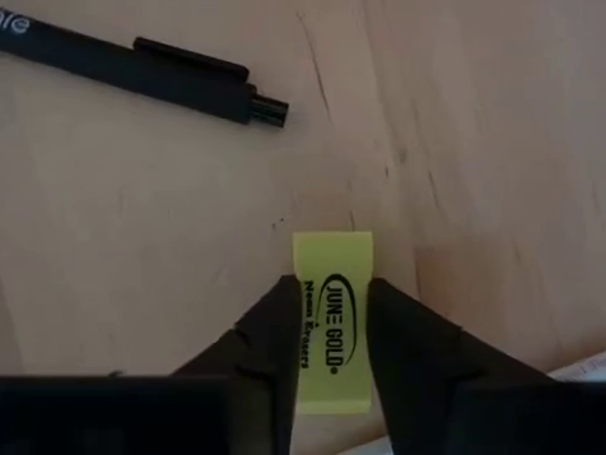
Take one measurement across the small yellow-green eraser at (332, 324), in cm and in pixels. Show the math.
Physical span: about 4.5 cm
Opposite edges: (332, 232), (332, 413)
Apparent span = 413 - 232 = 181 px
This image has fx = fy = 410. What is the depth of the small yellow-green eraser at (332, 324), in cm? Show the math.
Distance from the camera = focal length * physical span / apparent span = 410 * 4.5 / 181 = 10.2 cm
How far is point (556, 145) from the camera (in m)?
0.10
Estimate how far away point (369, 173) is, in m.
0.10
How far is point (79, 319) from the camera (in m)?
0.10
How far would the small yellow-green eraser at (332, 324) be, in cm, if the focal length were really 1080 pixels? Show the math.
Distance from the camera = focal length * physical span / apparent span = 1080 * 4.5 / 181 = 26.9 cm
